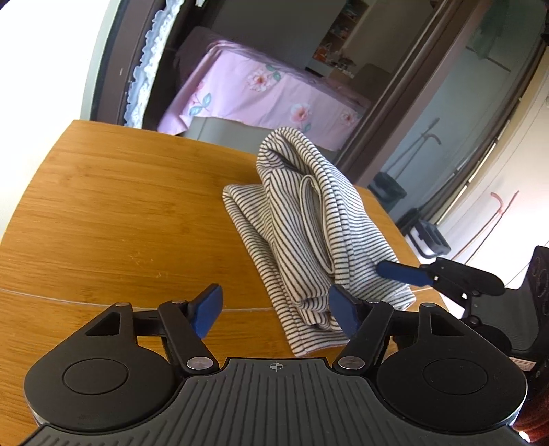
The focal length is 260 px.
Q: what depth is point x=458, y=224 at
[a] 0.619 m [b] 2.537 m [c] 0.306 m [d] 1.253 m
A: [d] 1.253 m
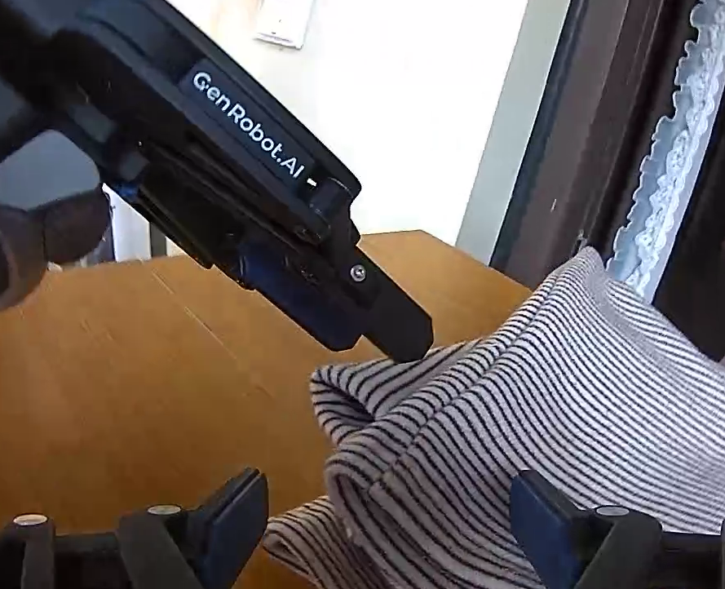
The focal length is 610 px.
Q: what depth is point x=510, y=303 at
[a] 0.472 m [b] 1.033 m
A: [a] 0.472 m
